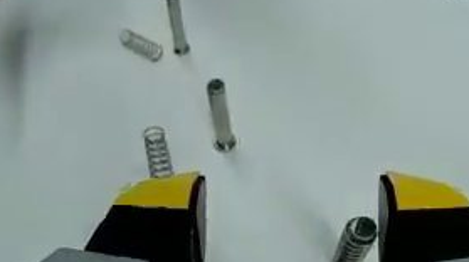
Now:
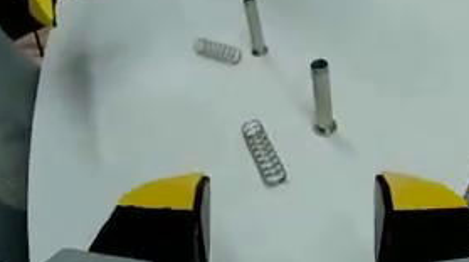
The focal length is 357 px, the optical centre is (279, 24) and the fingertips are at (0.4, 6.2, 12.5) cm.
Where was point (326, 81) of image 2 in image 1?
[223, 102]
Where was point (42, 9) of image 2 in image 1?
out of view
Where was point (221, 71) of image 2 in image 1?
[141, 66]
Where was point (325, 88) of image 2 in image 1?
[221, 108]
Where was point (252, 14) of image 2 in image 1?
[175, 13]
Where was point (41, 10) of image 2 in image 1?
out of view
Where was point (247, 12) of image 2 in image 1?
[170, 11]
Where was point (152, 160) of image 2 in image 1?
[68, 151]
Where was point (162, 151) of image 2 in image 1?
[77, 143]
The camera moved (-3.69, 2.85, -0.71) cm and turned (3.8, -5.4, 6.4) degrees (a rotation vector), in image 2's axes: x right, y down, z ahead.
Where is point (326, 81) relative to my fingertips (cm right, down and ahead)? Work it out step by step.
In image 1: (223, 102)
Lens distortion: small
Corrected for the turn = (223, 102) rotated by (-3.8, 5.4, -6.4) degrees = (267, 130)
Parallax in x = 267 - 326 = -59 px
Pixels from centre = 267 - 279 = -12 px
Depth = (focal length * move right - pixels from centre * move ahead) / parallax = (357 * (-3.69) - (-12) * (-0.71)) / (-59) = (-1317.33 - 8.52) / (-59) = -1325.85 / (-59) = 22.5 cm
Right of the camera = (x - centre x) * depth / focal length = (326 - 279) * 22.5 / 357 = 3.0 cm
Down from the camera = (y - centre y) * depth / focal length = (81 - 24) * 22.5 / 357 = 3.6 cm
From the fingertips = (right, down, depth) - fingertips = (3.0, 3.6, 22.5) - (0.4, 6.2, 12.5) = (2.6, -2.6, 10.0) cm
Between the fingers? no
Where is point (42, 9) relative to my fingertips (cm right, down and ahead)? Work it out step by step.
In image 1: out of view, so can't triangulate
Depth: about 23.3 cm
Right of the camera: about -18.4 cm
Down from the camera: about -1.1 cm
From the fingertips = (right, down, depth) - fingertips = (-18.4, -1.1, 23.3) - (0.4, 6.2, 12.5) = (-18.8, -7.3, 10.8) cm
Between the fingers? no
